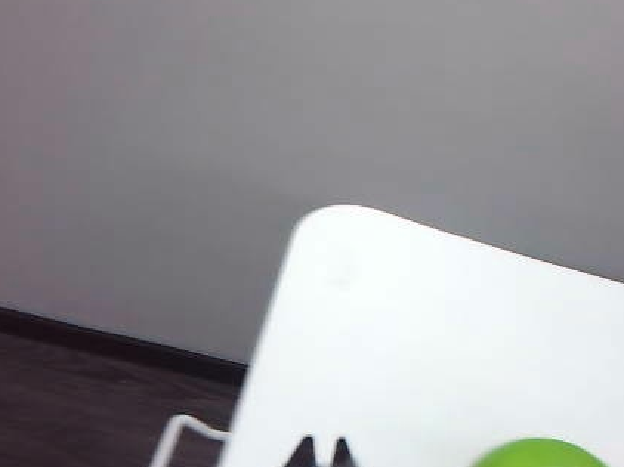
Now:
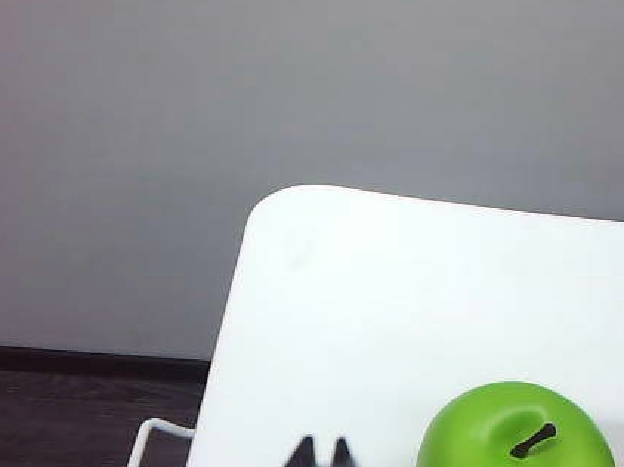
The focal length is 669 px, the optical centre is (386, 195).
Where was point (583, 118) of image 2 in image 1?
[611, 178]
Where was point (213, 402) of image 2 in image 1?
[251, 410]
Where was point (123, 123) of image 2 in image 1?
[162, 109]
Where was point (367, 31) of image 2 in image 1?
[417, 60]
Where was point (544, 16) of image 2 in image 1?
[591, 74]
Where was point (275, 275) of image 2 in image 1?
[317, 292]
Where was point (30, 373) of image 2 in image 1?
[19, 337]
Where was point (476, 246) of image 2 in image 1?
[510, 292]
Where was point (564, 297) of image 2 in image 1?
[591, 358]
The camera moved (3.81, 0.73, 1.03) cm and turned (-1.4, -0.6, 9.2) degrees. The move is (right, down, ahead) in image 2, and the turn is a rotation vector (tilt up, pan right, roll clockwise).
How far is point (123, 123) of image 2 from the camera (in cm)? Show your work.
In image 1: (162, 109)
Lens distortion: small
Corrected for the turn = (162, 109) rotated by (1.4, 0.6, -9.2) degrees = (157, 129)
Parallax in x = 157 - 123 = 34 px
Pixels from centre = 157 - 386 = -229 px
Depth = (focal length * move right - pixels from centre * move ahead) / parallax = (669 * 3.81 - (-229) * 1.03) / 34 = (2548.89 - (-235.87)) / 34 = 2784.76 / 34 = 81.9 cm
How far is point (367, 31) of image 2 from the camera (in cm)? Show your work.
In image 1: (417, 60)
Lens distortion: small
Corrected for the turn = (417, 60) rotated by (1.4, 0.6, -9.2) degrees = (401, 39)
Parallax in x = 401 - 367 = 34 px
Pixels from centre = 401 - 386 = 15 px
Depth = (focal length * move right - pixels from centre * move ahead) / parallax = (669 * 3.81 - 15 * 1.03) / 34 = (2548.89 - 15.45) / 34 = 2533.44 / 34 = 74.5 cm
